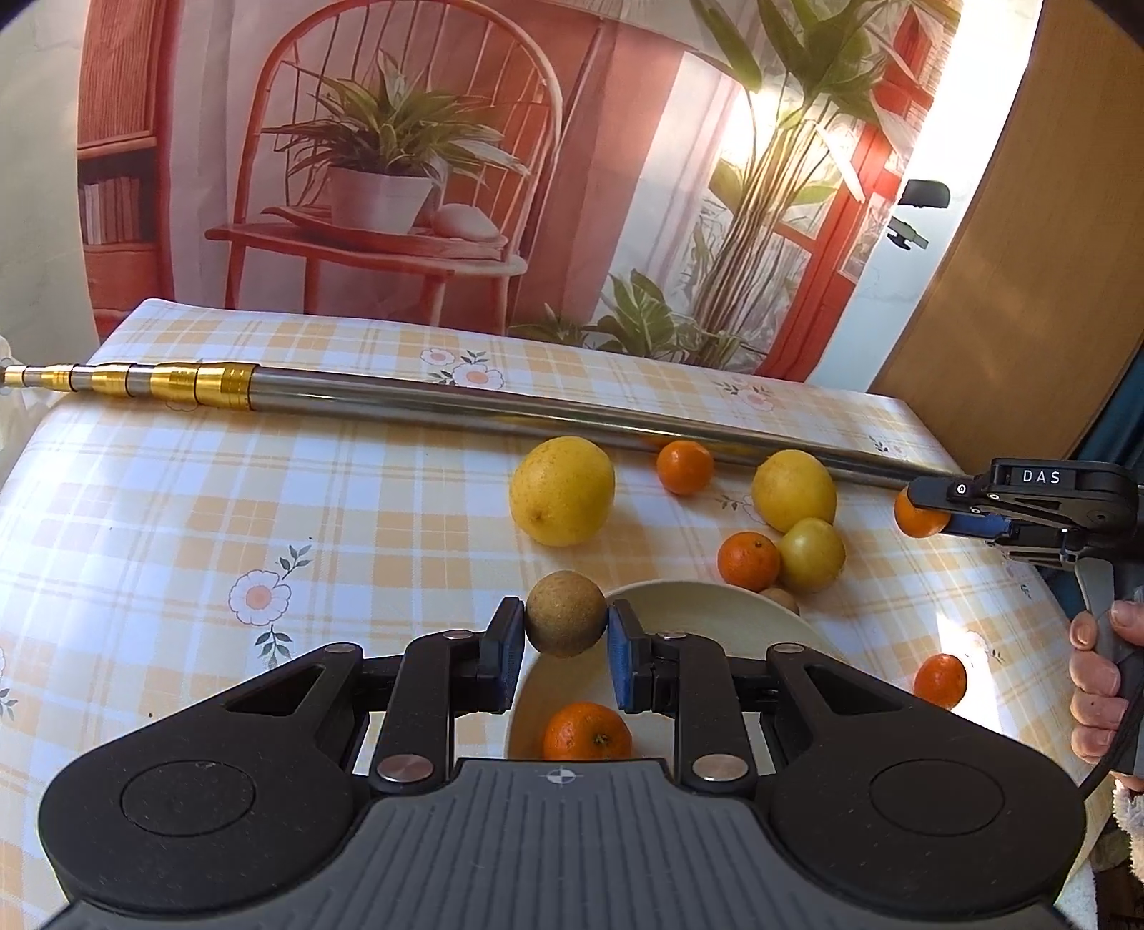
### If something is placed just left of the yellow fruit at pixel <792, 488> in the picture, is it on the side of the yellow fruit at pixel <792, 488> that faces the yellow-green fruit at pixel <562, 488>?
Yes

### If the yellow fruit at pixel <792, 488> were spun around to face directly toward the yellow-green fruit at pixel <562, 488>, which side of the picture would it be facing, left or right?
Left

